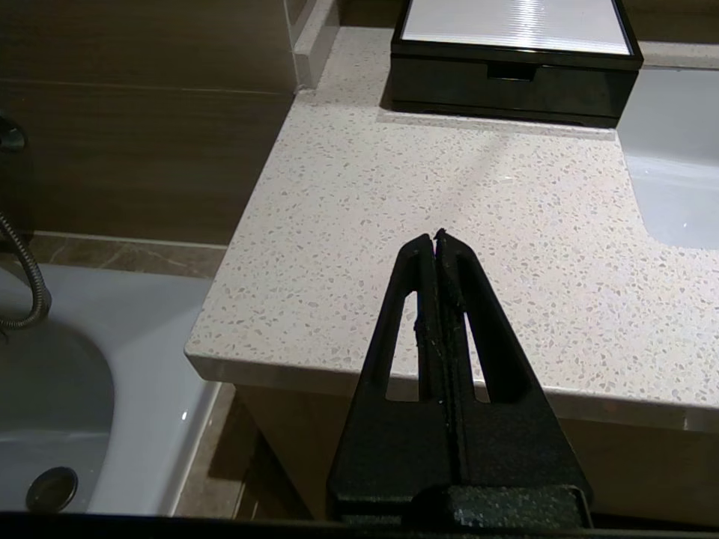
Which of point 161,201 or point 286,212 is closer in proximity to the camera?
point 286,212

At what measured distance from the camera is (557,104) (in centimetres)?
43.9

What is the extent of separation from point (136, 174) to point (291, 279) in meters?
0.398

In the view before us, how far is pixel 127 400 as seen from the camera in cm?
55.6

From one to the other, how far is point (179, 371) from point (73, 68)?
13.70 inches

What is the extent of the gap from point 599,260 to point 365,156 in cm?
21.8

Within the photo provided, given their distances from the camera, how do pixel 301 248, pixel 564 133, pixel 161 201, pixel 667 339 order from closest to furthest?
pixel 667 339, pixel 301 248, pixel 564 133, pixel 161 201

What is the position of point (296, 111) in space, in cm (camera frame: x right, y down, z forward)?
(-6.2, -15.9, 49.7)

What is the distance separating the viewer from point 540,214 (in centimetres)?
37.9

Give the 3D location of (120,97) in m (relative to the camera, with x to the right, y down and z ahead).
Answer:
(-0.263, -0.190, 0.559)

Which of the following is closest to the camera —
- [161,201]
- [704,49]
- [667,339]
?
[667,339]

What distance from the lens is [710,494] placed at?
37.7cm

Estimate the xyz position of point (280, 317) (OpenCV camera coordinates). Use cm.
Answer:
(-5.3, 3.3, 33.7)

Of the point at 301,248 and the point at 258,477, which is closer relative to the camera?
the point at 301,248

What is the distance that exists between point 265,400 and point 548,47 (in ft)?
1.238

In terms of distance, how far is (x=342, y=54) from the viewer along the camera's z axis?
56.7 centimetres

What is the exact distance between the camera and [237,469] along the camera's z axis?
1.715 feet

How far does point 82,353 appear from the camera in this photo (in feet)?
2.277

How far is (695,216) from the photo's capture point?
1.702 feet

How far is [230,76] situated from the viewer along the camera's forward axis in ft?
1.700

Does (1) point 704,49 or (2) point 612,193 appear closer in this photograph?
(2) point 612,193

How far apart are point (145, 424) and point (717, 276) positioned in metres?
0.550

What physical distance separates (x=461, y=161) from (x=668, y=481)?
1.038 feet
